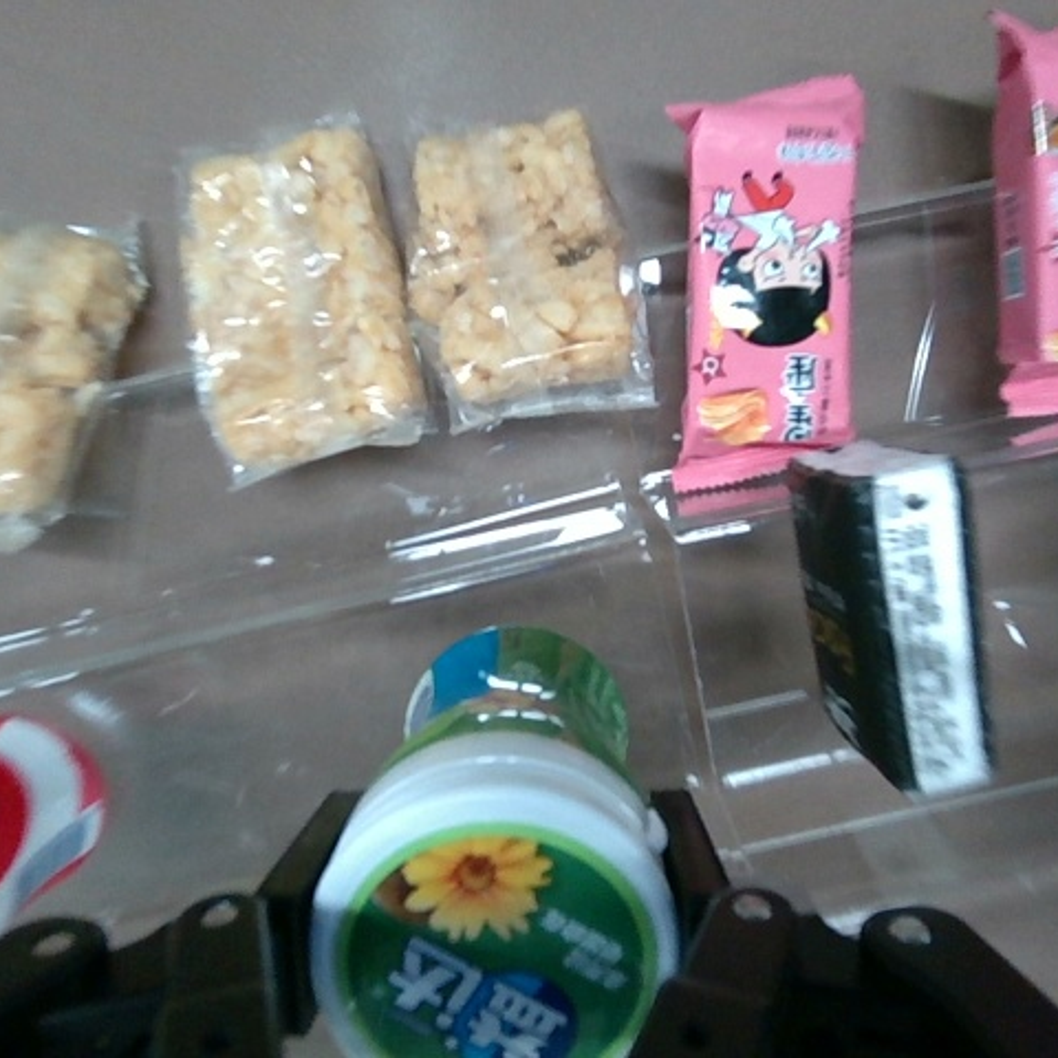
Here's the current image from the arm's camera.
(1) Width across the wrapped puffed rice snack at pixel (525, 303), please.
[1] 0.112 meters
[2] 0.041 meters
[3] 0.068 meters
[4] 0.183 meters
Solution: [3]
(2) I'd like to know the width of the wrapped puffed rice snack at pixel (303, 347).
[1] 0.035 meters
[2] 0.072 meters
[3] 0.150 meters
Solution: [2]
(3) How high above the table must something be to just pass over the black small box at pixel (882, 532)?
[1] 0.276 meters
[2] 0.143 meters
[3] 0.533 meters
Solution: [2]
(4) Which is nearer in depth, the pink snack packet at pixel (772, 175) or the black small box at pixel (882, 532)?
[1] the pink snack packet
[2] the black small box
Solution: [2]
